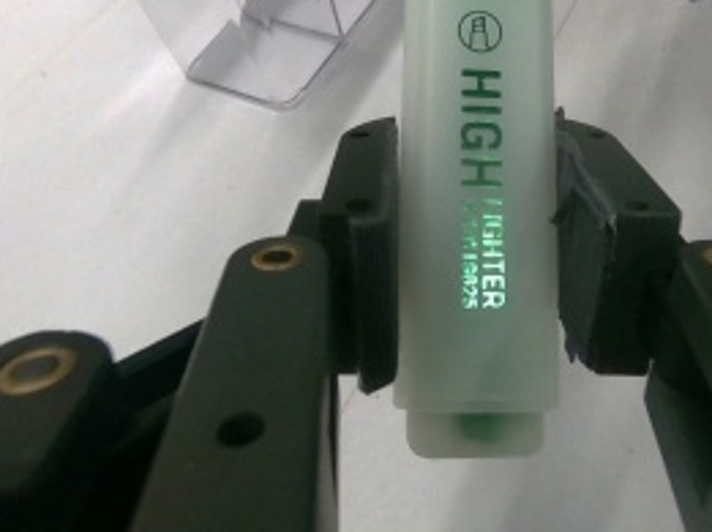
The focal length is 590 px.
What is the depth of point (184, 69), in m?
0.243
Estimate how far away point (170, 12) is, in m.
0.214
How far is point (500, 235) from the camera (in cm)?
8.0
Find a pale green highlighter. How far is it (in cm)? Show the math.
Location: (476, 124)
Edges: (402, 178), (552, 178)
Size in the image = 552 − 402 = 150 px
True size ≈ 2.1 cm
Distance = focal length × true size / size in the image = 590 × 2.1 / 150 = 8.3 cm
